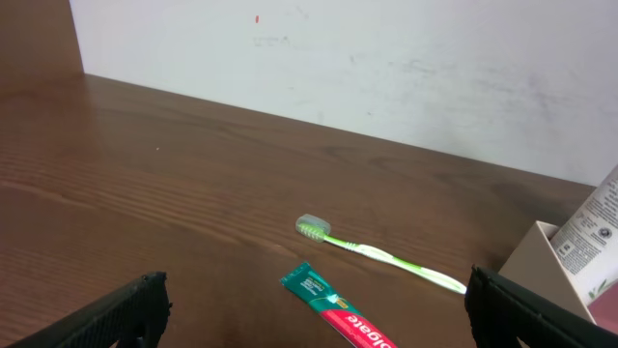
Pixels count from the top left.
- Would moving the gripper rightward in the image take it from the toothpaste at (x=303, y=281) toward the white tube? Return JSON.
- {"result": "yes"}
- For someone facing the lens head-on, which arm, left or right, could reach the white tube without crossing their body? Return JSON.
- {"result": "left"}
